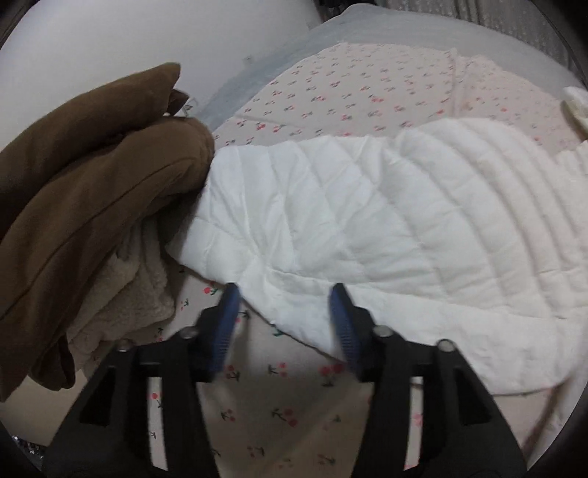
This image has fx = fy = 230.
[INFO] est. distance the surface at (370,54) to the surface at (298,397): 45 cm
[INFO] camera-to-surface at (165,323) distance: 15 cm
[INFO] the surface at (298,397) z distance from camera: 10 cm
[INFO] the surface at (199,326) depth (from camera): 8 cm
